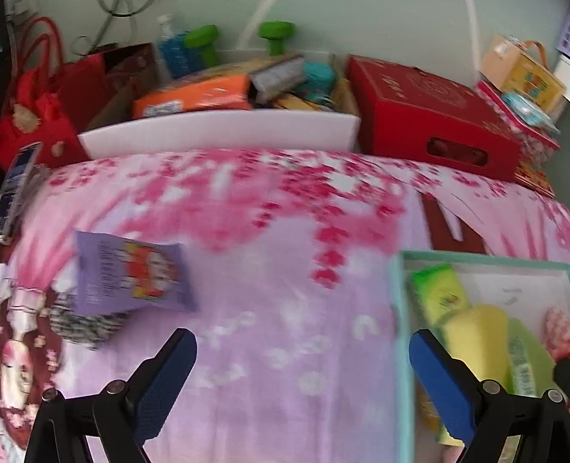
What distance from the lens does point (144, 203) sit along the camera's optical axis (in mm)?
260

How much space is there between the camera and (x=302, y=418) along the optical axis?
0.152 m

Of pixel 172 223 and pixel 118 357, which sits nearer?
pixel 118 357

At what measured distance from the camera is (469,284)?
0.212m

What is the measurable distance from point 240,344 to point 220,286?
0.052 metres

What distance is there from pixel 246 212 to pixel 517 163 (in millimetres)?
526

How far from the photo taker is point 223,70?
0.347 m

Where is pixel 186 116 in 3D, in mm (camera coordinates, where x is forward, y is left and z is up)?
(302, 127, 150)

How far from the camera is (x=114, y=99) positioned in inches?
14.77

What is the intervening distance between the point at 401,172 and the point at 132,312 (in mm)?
326

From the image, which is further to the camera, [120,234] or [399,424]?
[120,234]

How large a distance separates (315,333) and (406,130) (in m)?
0.330

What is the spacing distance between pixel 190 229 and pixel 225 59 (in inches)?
18.21

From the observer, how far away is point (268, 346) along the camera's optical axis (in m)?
0.184

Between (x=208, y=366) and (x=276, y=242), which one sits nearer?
(x=208, y=366)

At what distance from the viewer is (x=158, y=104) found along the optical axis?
0.341 metres

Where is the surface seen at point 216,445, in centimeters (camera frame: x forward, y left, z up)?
(13.7, 5.1, -14.7)

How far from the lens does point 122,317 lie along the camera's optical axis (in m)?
0.181

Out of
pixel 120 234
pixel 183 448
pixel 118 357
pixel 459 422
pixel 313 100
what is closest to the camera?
pixel 459 422

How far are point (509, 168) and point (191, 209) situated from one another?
21.97 inches

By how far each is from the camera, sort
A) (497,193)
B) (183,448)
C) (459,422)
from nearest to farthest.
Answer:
(459,422)
(183,448)
(497,193)

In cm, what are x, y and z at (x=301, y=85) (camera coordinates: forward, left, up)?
(43.1, -2.6, 26.7)

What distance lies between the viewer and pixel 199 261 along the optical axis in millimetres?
224
